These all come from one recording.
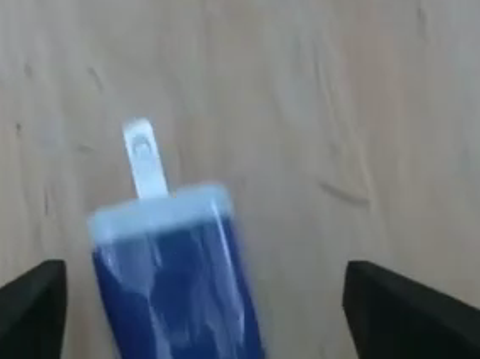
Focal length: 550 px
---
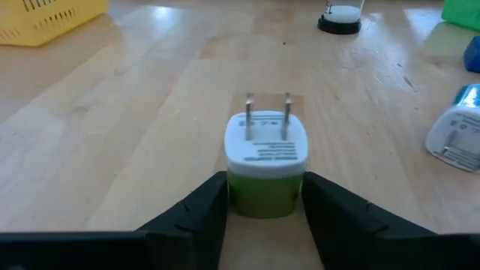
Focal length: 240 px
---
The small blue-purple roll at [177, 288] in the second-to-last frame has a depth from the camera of 100 millimetres.
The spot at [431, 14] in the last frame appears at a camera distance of 297 millimetres.
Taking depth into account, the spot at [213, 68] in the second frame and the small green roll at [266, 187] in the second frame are 140 millimetres apart.
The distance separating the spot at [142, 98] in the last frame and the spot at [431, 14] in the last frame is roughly 351 millimetres.
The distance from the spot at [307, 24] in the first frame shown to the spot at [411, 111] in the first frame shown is 34 millimetres.
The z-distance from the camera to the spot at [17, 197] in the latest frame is 111 millimetres.
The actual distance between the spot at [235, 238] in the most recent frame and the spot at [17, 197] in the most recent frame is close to 103 millimetres.
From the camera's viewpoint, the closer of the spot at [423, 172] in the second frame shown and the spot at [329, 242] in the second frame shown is the spot at [329, 242] in the second frame shown.
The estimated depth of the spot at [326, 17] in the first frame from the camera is 149 millimetres.
